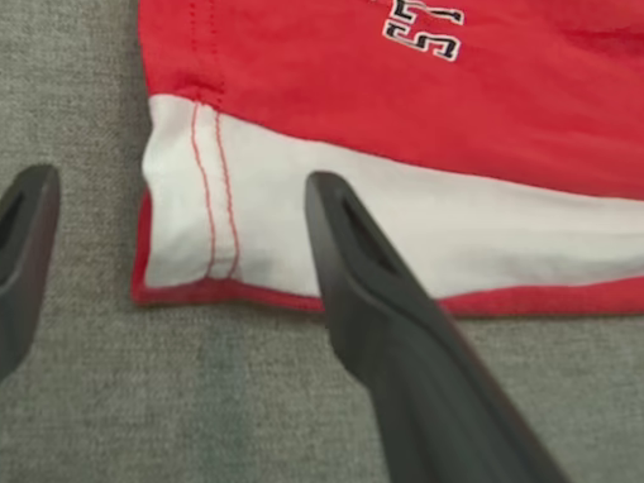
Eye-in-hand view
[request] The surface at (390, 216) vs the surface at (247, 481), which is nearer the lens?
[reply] The surface at (247, 481).
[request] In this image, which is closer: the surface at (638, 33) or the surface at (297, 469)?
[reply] The surface at (297, 469).
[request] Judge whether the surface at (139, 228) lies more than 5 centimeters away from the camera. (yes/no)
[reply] Yes.
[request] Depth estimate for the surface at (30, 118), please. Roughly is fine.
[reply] 11 centimeters.
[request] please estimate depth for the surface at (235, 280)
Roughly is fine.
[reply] 12 centimeters.
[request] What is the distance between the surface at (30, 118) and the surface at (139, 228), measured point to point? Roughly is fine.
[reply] 3 centimeters.
